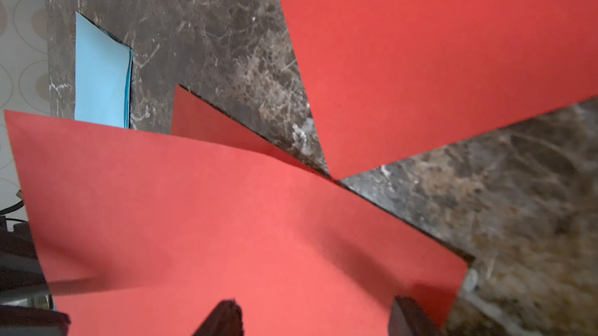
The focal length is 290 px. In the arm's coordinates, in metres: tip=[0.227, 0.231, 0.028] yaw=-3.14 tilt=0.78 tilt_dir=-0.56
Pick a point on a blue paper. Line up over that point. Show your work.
Blue paper: pixel (101, 56)
Where the gripper would land: (348, 289)
Error right in the picture: about -0.300 m
Error up in the picture: about 0.122 m
Picture right, in the arm's axes = (cos(yaw), sin(yaw)) = (cos(-3.14), sin(-3.14)) = (-1.000, -0.002)
Picture up, in the arm's axes = (-sin(yaw), cos(yaw)) = (0.002, -1.000)
Move = error right * picture right + error up * picture up = -0.300 * (-1.000, -0.002) + 0.122 * (0.002, -1.000) = (0.300, -0.121) m
Goal = tip + move = (0.227, 0.231) + (0.300, -0.121) = (0.527, 0.110) m
Length of the move = sqrt(0.300^2 + (-0.121)^2) = 0.323 m
Already lined up (within 0.02 m)? 0.323 >= 0.02, so no
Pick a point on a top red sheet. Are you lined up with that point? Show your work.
Top red sheet: pixel (469, 12)
Where the gripper would land: (348, 289)
Error right in the picture: about 0.037 m
Error up in the picture: about 0.088 m
Picture right, in the arm's axes = (cos(yaw), sin(yaw)) = (cos(-3.14), sin(-3.14)) = (-1.000, -0.002)
Picture up, in the arm's axes = (-sin(yaw), cos(yaw)) = (0.002, -1.000)
Move = error right * picture right + error up * picture up = 0.037 * (-1.000, -0.002) + 0.088 * (0.002, -1.000) = (-0.037, -0.088) m
Goal = tip + move = (0.227, 0.231) + (-0.037, -0.088) = (0.190, 0.143) m
Length of the move = sqrt((-0.037)^2 + (-0.088)^2) = 0.095 m
Lined up (within 0.02 m)? 0.095 >= 0.02, so no
